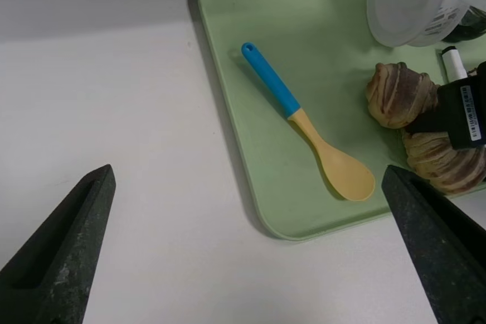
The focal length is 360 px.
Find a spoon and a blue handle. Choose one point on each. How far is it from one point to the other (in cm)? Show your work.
Spoon: pixel (349, 175), depth ≈ 34.1 cm
Blue handle: pixel (272, 81), depth ≈ 33.1 cm
Gap in the image plane ≈ 11.5 cm
Depth gap = 34.1 - 33.1 = 1.0 cm
Distance = √(gap in the image plane² + depth gap²) = √(11.5² + 1.0²) = 11.5 cm
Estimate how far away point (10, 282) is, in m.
0.07
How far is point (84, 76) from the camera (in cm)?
31.0
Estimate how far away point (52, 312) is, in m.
0.07
